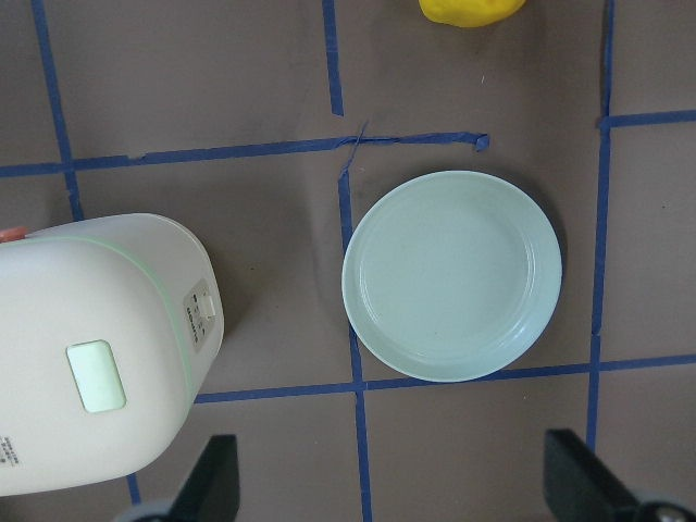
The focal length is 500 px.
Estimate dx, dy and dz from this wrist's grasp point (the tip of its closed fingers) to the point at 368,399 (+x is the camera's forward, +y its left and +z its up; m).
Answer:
(0.351, -0.003, -0.084)

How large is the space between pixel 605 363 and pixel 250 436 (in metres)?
0.37

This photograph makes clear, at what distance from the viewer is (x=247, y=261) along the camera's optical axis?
1.554ft

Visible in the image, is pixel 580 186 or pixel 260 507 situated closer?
pixel 580 186

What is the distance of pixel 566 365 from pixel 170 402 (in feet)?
1.25

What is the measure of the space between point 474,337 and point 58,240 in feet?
1.18

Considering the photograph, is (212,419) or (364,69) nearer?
(364,69)

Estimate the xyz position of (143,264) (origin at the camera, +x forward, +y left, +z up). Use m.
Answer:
(0.320, 0.135, -0.005)

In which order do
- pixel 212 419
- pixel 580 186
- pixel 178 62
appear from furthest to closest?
pixel 212 419
pixel 580 186
pixel 178 62

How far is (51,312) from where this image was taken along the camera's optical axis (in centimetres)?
28.9

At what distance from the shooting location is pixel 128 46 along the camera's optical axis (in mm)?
426

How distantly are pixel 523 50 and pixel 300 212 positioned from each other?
24.1cm

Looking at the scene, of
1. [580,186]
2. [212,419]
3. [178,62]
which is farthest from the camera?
[212,419]

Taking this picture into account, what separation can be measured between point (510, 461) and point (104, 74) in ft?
1.78

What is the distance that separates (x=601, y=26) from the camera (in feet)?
1.41

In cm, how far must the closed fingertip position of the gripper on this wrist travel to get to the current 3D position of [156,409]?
20.7

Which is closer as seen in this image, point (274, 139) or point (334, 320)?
point (274, 139)

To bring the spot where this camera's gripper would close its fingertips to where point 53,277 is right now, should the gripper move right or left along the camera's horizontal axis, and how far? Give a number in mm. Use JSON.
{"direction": "left", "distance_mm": 184}

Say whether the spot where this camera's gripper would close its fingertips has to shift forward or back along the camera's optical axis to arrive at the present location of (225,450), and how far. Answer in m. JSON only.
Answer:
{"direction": "back", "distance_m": 0.026}

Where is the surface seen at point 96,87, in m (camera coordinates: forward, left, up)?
(0.433, 0.224, 0.147)

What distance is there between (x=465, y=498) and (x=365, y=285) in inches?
10.59

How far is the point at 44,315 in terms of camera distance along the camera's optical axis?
0.949 ft

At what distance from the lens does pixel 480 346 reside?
487mm

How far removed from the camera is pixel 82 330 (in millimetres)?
292

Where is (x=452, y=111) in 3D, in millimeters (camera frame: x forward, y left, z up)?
(444, -87, 129)

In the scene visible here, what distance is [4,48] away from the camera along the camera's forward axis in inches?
16.68

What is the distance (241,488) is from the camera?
53.3 centimetres
